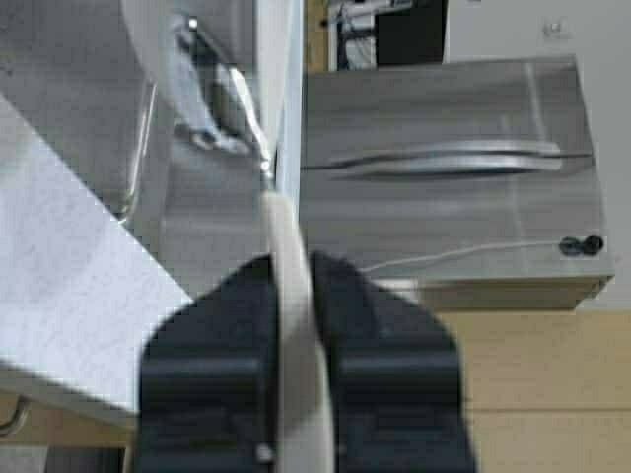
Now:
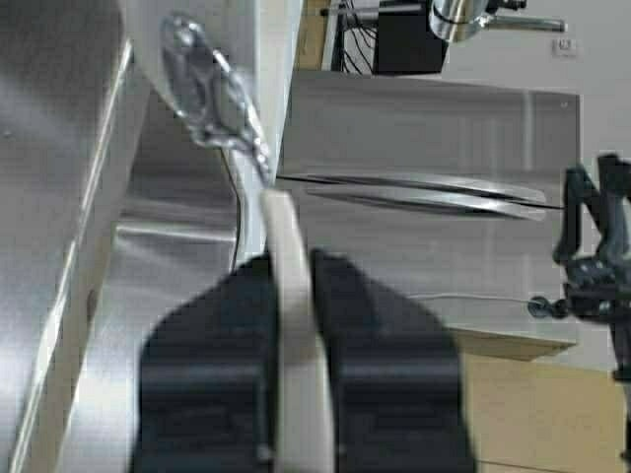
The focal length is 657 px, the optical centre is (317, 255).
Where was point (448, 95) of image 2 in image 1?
[450, 71]
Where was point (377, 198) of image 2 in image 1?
[398, 172]
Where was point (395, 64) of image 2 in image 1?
[397, 55]
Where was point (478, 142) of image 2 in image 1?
[486, 108]
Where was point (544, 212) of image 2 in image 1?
[560, 161]
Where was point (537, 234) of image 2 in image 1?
[557, 181]
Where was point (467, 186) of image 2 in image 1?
[483, 148]
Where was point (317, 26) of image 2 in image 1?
[319, 36]
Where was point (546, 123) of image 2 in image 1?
[548, 81]
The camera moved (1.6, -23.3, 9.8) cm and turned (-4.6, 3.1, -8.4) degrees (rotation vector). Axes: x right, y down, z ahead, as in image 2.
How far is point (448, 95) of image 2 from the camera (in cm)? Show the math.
Same point in image 1: (450, 71)
Lens distortion: small
With the camera's turn undone = (450, 71) rotated by (4.6, -3.1, 8.4) degrees = (446, 35)
Shift in y = 35 - 95 = -60 px
Pixels from centre = 35 - 255 = -220 px
Depth = (focal length * move down - pixels from centre * move ahead) / shift = (657 * (-23.3) - (-220) * 9.8) / (-60) = (-15308.1 - (-2156)) / (-60) = -13152.1 / (-60) = 219.2 cm
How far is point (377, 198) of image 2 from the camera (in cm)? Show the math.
Same point in image 1: (398, 172)
Lens distortion: small
With the camera's turn undone = (398, 172) rotated by (4.6, -3.1, 8.4) degrees = (378, 129)
Shift in y = 129 - 198 = -69 px
Pixels from centre = 129 - 255 = -126 px
Depth = (focal length * move down - pixels from centre * move ahead) / shift = (657 * (-23.3) - (-126) * 9.8) / (-69) = (-15308.1 - (-1234.8)) / (-69) = -14073.3 / (-69) = 204.0 cm
